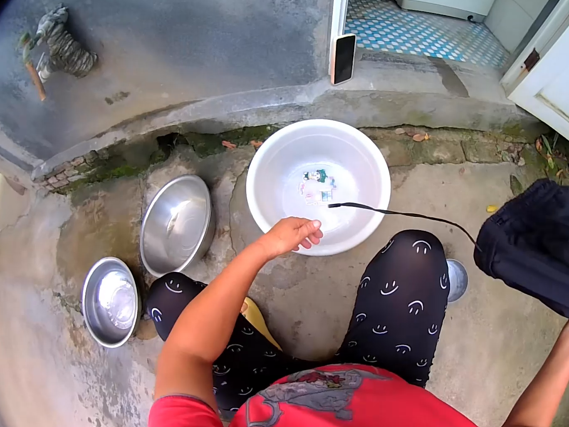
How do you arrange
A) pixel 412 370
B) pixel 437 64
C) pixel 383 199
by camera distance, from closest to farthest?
pixel 412 370 → pixel 383 199 → pixel 437 64

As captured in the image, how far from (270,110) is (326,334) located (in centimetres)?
75.9

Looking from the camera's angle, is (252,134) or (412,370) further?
(252,134)

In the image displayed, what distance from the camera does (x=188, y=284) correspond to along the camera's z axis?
427mm

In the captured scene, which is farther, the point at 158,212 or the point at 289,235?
the point at 158,212

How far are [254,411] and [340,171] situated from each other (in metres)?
0.753

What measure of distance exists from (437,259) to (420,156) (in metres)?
0.650

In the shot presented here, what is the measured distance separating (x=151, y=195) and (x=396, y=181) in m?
0.993

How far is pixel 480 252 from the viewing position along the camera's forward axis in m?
0.303

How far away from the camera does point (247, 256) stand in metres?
0.409

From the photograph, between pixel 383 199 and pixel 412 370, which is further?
pixel 383 199

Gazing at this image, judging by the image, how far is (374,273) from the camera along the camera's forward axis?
0.393m

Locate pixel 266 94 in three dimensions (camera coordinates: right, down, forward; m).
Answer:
(-0.073, -0.397, 0.798)

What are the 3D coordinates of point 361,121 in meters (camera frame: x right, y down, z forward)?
(0.270, -0.339, 0.867)

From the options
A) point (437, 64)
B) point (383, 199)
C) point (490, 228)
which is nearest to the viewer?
point (490, 228)

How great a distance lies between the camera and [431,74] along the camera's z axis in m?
0.719

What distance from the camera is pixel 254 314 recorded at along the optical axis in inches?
29.13

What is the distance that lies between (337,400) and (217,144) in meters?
0.934

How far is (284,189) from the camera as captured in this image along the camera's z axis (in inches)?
33.61

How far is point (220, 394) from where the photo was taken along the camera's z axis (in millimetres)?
382

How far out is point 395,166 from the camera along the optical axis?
84.7 cm

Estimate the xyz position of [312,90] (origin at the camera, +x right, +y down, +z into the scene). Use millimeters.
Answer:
(78, -406, 774)

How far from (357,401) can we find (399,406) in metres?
0.051
